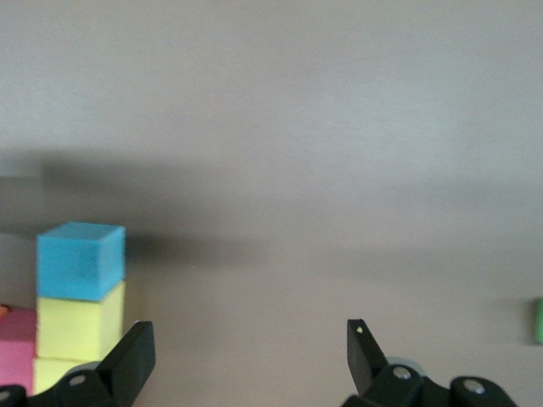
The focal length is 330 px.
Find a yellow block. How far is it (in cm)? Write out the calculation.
Position in the image: (76, 330)
Opposite edges: (38, 320), (121, 320)
Apparent size = 121 - 38 = 83 px
True size ≈ 8.3 cm
Distance from the camera = focal length × true size / apparent size = 330 × 8.3 / 83 = 33.0 cm
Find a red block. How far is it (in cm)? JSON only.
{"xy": [18, 324], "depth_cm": 34.6}
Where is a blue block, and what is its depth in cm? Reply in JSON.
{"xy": [80, 254], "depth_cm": 30.7}
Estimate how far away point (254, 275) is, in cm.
38.3
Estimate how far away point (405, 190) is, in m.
0.376
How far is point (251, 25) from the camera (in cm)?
33.6
